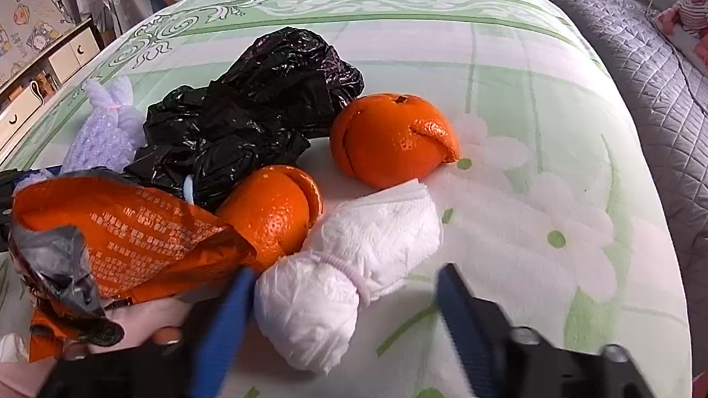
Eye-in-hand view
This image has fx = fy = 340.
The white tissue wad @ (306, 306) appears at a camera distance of 10 cm.
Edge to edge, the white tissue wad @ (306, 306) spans 3 cm.
